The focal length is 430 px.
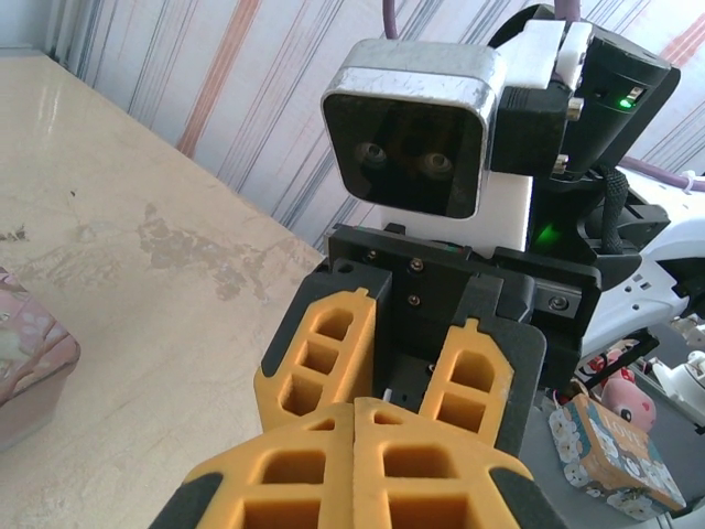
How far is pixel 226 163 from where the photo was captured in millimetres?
759

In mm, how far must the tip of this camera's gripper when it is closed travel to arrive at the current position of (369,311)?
42

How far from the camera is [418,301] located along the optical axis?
0.148m

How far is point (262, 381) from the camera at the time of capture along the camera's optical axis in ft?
0.393

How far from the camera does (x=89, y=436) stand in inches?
13.24

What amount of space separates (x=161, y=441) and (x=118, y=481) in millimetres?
44

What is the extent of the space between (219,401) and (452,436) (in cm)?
39.4

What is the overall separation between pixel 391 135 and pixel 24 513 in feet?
1.144

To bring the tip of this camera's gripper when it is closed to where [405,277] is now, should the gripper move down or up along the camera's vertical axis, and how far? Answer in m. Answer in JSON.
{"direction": "up", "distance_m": 0.029}

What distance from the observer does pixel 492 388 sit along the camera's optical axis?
10.9 cm

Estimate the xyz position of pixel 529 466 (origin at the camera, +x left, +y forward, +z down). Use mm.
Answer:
(-266, 624, 300)

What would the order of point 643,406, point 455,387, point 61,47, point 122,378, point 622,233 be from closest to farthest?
point 455,387 < point 622,233 < point 122,378 < point 61,47 < point 643,406

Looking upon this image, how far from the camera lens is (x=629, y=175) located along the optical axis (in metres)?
0.295

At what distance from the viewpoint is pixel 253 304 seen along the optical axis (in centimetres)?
54.4

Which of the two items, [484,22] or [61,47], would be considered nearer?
[484,22]

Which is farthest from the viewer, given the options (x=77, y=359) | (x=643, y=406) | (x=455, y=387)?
(x=643, y=406)

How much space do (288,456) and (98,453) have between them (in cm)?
34.0

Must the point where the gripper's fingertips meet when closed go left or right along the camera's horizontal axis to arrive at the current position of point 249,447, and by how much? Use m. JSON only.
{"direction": "left", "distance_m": 0.017}

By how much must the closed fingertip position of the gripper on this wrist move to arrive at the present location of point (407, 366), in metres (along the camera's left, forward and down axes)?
(-0.022, 0.072, 0.006)

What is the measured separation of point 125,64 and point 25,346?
24.27 inches

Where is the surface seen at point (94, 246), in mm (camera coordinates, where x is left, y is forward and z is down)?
(279, 469, -17)

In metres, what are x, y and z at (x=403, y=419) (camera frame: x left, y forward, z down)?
(-0.010, 0.080, 0.030)

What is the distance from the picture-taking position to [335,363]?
12.0 cm

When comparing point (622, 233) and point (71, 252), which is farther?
point (71, 252)

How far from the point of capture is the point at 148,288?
47.0cm

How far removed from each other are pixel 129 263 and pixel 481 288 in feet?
1.480
